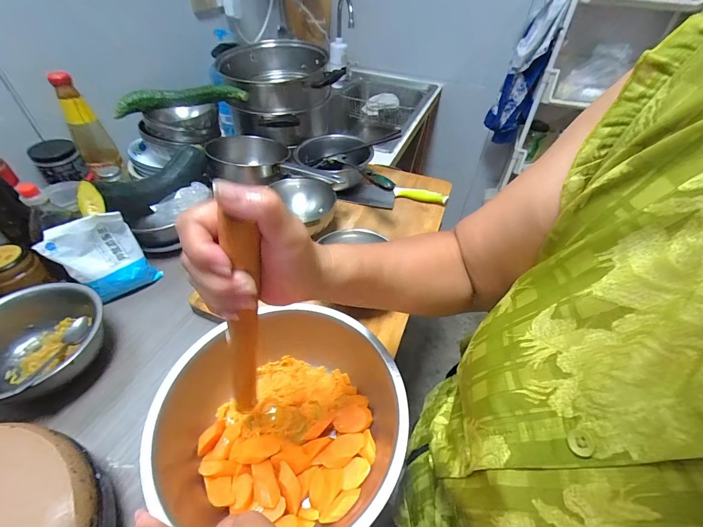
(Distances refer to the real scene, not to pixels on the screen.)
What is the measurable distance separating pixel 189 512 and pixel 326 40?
1545 millimetres

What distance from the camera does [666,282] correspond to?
0.521 ft

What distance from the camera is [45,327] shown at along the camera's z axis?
1.711ft

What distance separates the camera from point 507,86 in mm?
1120

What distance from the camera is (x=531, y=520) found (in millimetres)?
166

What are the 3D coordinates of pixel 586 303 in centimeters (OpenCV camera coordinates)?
(13.2, 2.3, 18.5)

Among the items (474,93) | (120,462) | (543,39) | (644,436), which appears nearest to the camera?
(644,436)

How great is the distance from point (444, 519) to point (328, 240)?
40.4cm

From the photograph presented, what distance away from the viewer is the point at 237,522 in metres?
0.268

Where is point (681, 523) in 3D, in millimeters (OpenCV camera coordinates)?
(131, 103, 130)

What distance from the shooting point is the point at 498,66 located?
4.855ft

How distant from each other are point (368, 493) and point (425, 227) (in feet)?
1.624

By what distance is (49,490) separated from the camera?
1.007ft

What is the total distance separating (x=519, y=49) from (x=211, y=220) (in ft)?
3.992

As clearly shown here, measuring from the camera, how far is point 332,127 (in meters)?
1.475

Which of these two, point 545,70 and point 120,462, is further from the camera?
point 545,70

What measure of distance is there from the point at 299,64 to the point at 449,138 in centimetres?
92.3

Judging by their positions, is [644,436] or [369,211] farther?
[369,211]

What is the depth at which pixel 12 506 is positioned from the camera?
295 millimetres

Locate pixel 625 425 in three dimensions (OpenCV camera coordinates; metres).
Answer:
(0.131, 0.078, 0.157)

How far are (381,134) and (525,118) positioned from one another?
0.621 metres

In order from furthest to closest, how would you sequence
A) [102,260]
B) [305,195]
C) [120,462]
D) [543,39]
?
[543,39] > [305,195] > [102,260] > [120,462]
